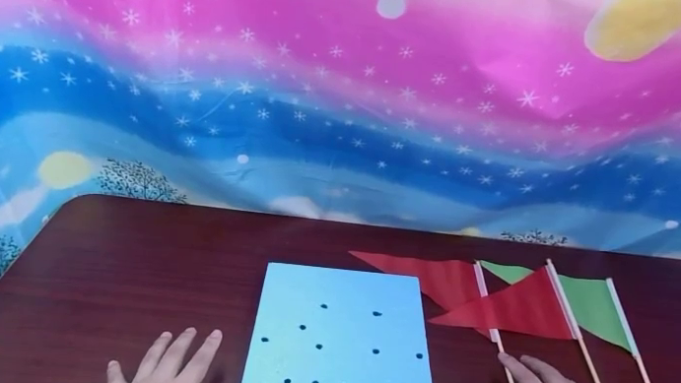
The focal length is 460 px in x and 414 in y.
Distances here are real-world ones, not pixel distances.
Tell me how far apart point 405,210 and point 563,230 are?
25.0 centimetres

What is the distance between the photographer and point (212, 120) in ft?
1.945

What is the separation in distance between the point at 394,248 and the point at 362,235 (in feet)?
0.188

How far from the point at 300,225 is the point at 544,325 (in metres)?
0.372

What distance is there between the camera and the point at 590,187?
0.682m

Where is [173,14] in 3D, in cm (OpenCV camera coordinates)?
(-18.1, -21.3, 49.5)

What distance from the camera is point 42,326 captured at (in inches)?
20.43

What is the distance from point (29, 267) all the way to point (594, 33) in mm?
724

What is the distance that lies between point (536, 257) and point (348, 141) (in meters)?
0.358

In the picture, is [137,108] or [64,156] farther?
[64,156]

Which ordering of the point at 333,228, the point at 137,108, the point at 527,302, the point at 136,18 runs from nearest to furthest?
the point at 136,18 → the point at 137,108 → the point at 527,302 → the point at 333,228

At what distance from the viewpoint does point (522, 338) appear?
59.1cm

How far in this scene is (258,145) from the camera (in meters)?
0.637

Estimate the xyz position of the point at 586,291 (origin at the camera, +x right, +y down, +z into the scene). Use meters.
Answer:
(0.345, 0.157, 0.671)

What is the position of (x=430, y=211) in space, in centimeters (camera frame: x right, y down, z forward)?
(13.3, 3.3, 69.8)

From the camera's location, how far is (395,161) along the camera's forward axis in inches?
24.94

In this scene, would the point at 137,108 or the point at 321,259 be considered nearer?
the point at 137,108

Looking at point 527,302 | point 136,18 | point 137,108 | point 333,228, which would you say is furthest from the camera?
point 333,228

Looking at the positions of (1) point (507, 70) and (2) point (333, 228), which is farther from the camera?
(2) point (333, 228)

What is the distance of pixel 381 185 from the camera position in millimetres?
676

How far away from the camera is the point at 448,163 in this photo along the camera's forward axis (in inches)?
23.98

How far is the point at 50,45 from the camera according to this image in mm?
540

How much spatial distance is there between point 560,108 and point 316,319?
372mm
